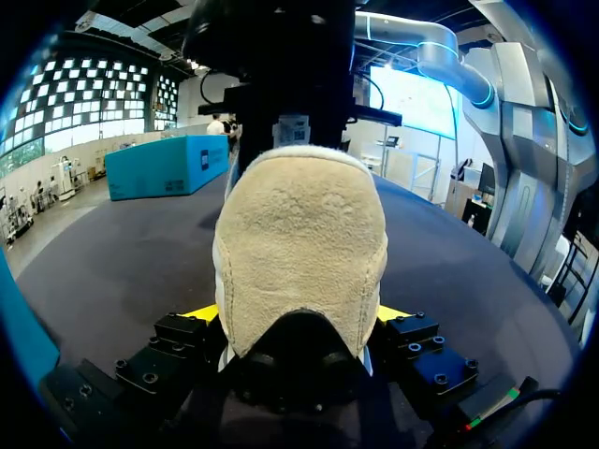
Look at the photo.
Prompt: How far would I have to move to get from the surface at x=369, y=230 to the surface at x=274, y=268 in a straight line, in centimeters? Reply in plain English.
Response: The direct distance between the surface at x=369, y=230 and the surface at x=274, y=268 works out to 3.9 cm.

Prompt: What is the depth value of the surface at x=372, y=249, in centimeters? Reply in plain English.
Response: The surface at x=372, y=249 sits 7.5 cm from the camera.

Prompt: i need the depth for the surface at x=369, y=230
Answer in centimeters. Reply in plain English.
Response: The distance from the camera to the surface at x=369, y=230 is 7.4 cm.

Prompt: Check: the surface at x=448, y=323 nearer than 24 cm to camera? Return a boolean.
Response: true

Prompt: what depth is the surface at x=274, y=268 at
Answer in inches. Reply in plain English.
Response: Relative to the camera, the surface at x=274, y=268 sits at a depth of 2.8 in.

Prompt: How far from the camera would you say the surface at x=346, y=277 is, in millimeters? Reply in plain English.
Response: The range from the camera to the surface at x=346, y=277 is 72 mm.

